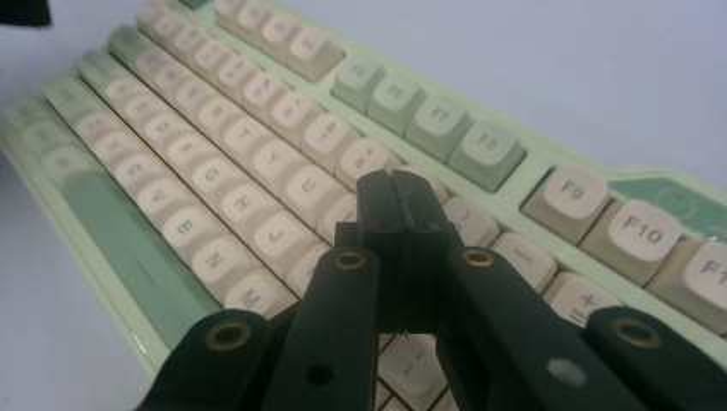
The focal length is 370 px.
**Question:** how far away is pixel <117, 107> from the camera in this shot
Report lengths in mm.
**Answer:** 163 millimeters

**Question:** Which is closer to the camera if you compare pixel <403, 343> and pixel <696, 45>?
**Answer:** pixel <403, 343>

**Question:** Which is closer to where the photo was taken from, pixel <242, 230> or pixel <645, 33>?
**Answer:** pixel <242, 230>

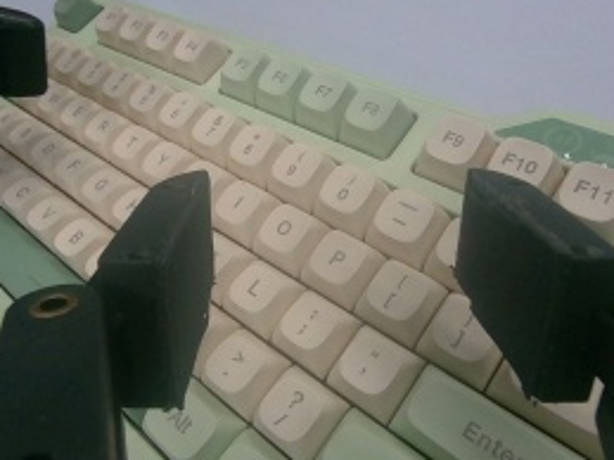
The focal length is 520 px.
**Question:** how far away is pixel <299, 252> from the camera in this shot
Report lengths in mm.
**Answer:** 145 millimeters

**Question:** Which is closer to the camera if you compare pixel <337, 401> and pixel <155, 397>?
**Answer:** pixel <155, 397>

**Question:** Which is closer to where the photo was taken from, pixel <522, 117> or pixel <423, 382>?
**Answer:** pixel <423, 382>

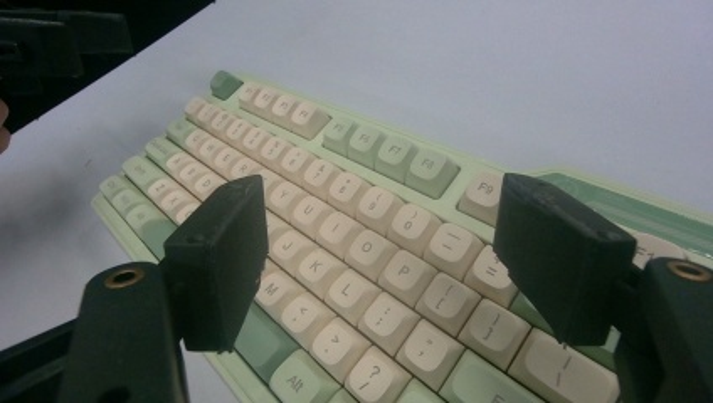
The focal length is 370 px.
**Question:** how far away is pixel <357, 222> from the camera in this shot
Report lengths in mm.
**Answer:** 163 millimeters

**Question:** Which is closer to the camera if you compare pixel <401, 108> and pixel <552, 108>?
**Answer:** pixel <552, 108>

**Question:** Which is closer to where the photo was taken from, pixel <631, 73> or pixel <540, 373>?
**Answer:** pixel <540, 373>

